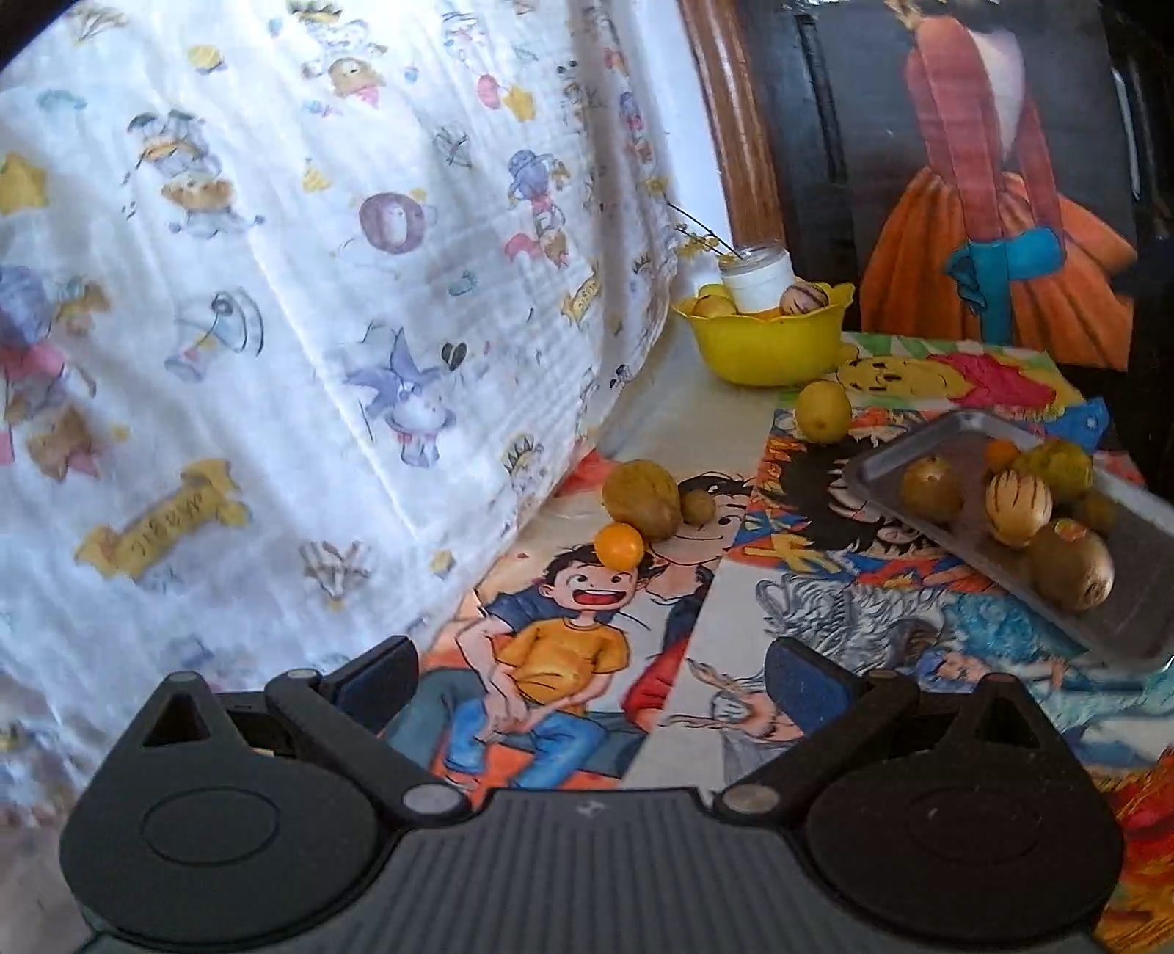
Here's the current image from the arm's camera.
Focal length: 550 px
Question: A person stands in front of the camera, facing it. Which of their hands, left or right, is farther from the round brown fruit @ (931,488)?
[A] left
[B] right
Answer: [B]

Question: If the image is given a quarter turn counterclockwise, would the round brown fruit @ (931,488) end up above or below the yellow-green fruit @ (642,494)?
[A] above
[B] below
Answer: [A]

